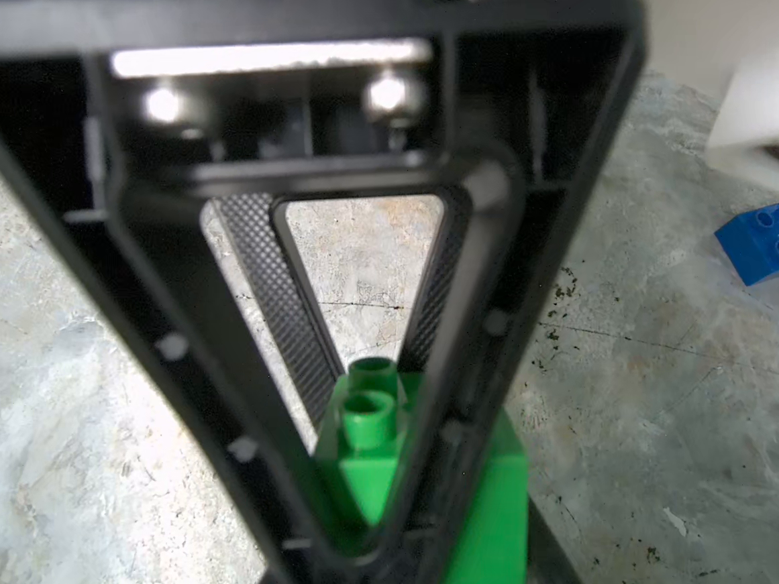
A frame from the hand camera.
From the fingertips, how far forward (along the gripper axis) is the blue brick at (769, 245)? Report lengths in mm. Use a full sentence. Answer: The along-axis distance from the fingertips to the blue brick at (769, 245) works out to 150 millimetres.
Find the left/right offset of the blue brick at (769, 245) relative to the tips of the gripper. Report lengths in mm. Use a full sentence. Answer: Centering the tool tip on the blue brick at (769, 245) calls for a sideways translation of 186 millimetres right.
